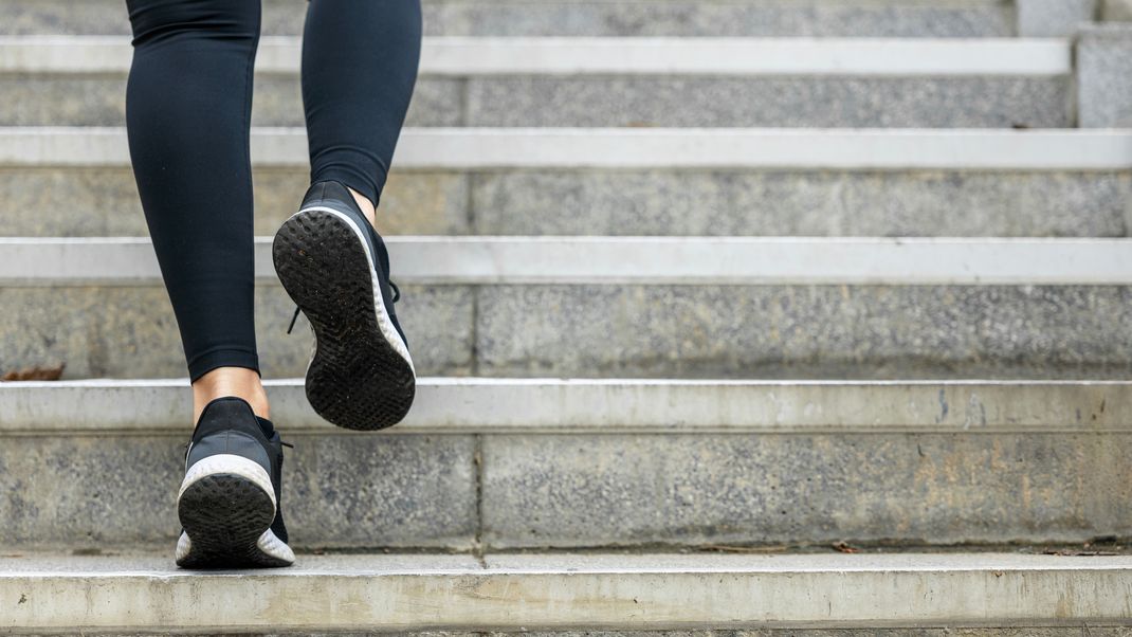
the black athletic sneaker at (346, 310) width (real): 0.1 meters.
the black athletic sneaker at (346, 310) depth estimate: 1.6 meters.
